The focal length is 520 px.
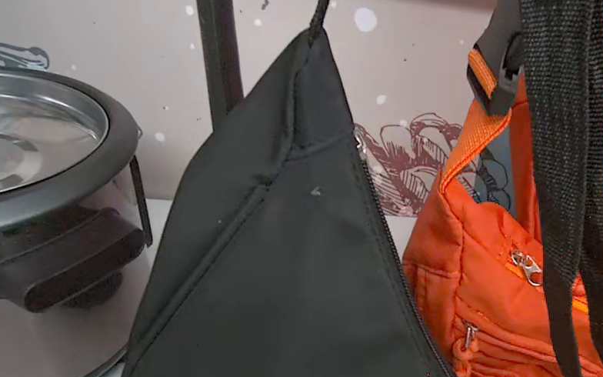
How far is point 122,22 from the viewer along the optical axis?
60.4 cm

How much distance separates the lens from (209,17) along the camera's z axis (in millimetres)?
210

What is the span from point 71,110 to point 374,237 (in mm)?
308

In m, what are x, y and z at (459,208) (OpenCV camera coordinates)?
(0.076, 0.009, 0.240)

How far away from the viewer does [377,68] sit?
0.594 m

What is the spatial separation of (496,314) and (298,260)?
0.353 feet

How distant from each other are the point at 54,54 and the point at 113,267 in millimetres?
339

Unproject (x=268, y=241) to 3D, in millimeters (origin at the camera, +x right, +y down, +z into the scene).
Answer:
(-11, 20, 213)

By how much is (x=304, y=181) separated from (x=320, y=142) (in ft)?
0.050

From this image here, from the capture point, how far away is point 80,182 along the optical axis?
356 millimetres

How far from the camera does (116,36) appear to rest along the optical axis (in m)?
0.611

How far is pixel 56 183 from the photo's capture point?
1.140 ft

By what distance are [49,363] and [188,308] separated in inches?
8.17

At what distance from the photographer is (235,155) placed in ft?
0.711

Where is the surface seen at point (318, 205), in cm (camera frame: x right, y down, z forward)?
(0.8, 0.7, 20.6)

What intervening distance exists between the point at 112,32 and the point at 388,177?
0.320m

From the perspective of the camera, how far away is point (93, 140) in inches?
15.90

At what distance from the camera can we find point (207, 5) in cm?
20.8
